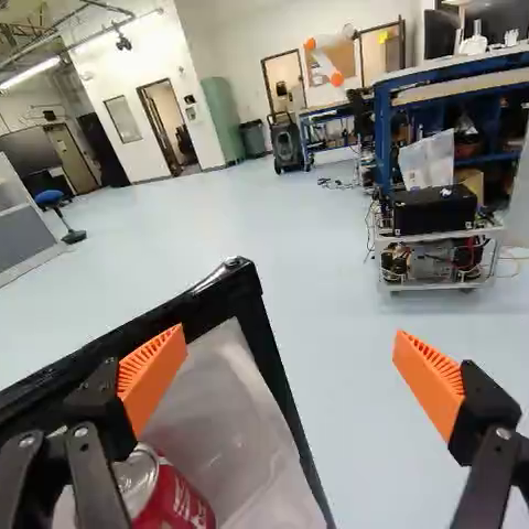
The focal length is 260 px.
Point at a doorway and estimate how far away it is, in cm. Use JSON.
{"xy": [283, 76], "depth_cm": 563.5}
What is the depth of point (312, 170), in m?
4.525
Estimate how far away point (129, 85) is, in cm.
569.4
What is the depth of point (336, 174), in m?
3.865
